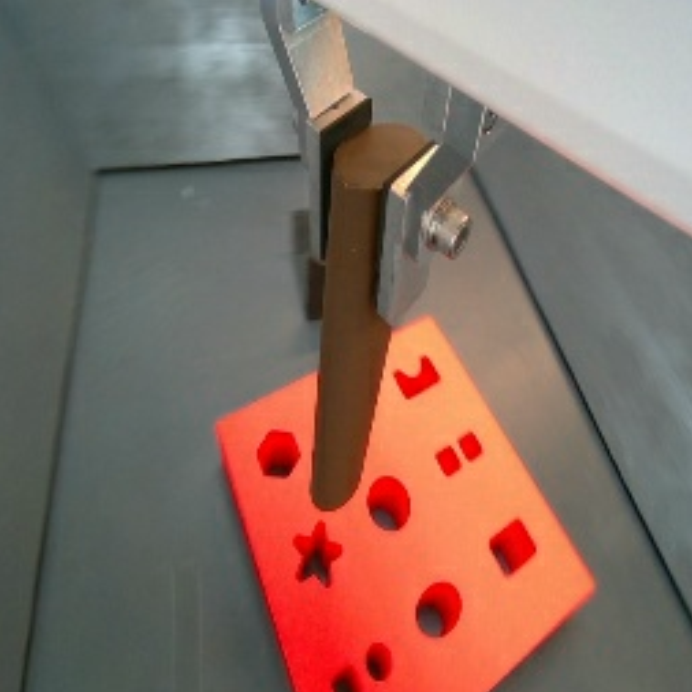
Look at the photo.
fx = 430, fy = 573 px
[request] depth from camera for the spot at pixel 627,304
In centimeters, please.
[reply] 47.2 centimeters.
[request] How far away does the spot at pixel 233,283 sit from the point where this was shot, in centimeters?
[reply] 50.9 centimeters.
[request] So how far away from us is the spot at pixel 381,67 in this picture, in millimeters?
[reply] 631 millimeters.
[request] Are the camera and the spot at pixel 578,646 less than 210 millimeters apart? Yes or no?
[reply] No.
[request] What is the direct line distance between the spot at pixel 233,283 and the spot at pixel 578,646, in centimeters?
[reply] 43.7 centimeters.
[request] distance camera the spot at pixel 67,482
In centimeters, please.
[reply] 37.5 centimeters.
